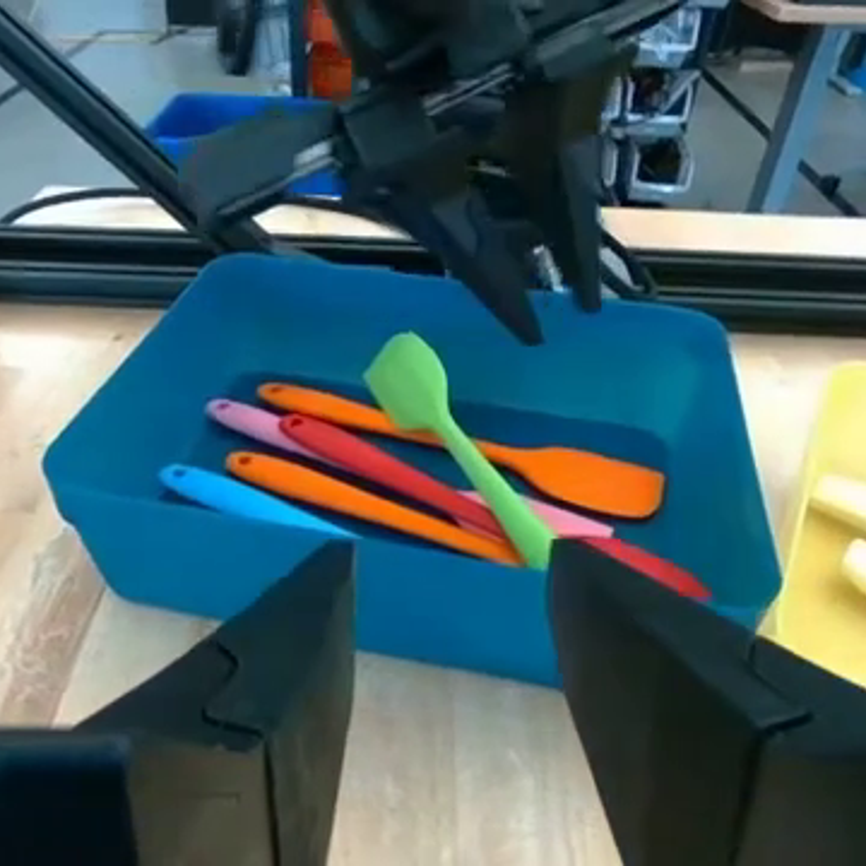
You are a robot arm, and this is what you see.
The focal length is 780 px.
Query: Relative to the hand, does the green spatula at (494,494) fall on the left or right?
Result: right
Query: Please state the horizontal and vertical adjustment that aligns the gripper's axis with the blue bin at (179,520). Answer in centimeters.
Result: 7.8 centimeters left and 6.5 centimeters down
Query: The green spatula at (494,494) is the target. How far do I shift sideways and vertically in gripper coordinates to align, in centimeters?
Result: 4.1 centimeters right and 8.5 centimeters down
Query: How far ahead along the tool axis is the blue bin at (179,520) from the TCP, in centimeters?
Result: 14.3 centimeters
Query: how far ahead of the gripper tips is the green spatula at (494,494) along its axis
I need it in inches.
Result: 8.2 inches
